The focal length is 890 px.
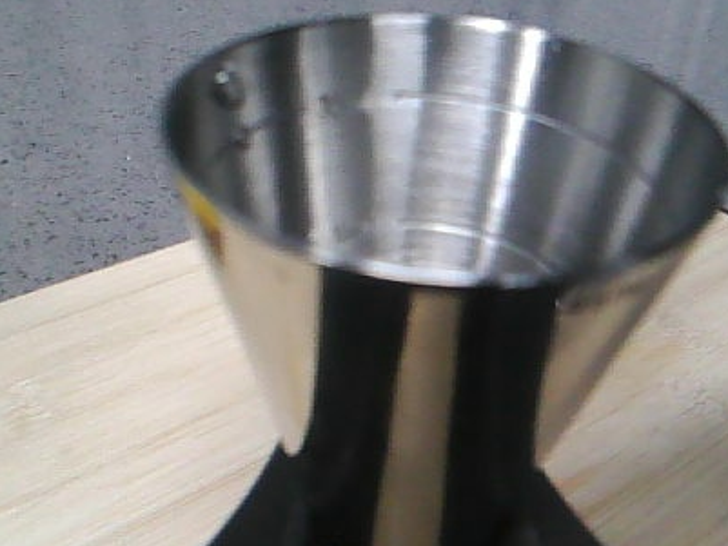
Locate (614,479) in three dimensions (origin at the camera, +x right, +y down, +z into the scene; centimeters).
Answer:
(6.5, 5.3, 23.1)

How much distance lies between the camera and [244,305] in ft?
0.252

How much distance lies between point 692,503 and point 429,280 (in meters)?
0.191

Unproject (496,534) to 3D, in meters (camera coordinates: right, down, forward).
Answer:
(0.013, 0.025, 0.087)

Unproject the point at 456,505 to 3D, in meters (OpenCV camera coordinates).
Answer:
(0.008, 0.021, 0.081)

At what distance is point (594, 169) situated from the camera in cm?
10.6

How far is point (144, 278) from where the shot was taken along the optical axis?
0.292 m

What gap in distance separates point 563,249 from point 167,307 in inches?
7.51

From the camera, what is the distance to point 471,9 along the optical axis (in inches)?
21.66

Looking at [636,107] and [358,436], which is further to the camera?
[636,107]

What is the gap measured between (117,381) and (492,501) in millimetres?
190

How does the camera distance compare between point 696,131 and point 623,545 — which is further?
point 623,545

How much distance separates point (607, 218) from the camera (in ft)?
0.343

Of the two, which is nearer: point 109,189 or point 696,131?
point 696,131

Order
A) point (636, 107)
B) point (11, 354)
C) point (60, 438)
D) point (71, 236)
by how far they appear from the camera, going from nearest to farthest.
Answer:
point (636, 107) < point (60, 438) < point (11, 354) < point (71, 236)

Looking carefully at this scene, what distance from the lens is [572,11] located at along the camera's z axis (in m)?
0.554

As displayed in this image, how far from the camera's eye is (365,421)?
7.4 cm

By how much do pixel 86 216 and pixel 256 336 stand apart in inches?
11.47

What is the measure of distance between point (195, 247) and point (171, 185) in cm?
7.6

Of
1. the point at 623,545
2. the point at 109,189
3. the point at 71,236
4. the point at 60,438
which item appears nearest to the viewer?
the point at 623,545

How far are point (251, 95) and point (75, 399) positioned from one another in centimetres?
17.2

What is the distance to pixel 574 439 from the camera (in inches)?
9.51

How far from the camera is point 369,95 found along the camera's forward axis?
10.9 cm
